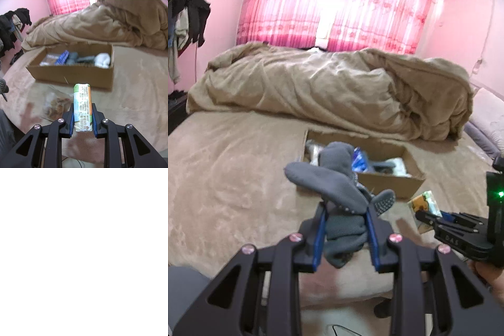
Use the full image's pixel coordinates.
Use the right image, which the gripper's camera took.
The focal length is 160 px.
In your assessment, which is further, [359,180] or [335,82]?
[335,82]

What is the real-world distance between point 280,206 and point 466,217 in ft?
1.06

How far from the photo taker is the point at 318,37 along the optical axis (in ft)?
6.53

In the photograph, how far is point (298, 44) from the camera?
1.97 m

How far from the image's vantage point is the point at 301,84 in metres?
0.46

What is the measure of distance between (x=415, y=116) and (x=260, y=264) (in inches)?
26.33

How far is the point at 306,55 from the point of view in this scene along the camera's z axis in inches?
24.32

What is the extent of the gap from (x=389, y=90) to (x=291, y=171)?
1.700 feet

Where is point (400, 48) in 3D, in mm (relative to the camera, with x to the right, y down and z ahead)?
(1101, -2119, 2102)

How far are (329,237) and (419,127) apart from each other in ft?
2.03

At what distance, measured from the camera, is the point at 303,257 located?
6.9cm

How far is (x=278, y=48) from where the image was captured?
633 mm

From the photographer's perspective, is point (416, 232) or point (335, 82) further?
point (335, 82)

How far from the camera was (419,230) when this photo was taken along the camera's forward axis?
0.24 m

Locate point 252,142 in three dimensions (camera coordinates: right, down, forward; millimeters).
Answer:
(-218, -66, 379)

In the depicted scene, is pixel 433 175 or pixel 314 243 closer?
pixel 314 243

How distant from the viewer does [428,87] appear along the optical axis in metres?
0.42
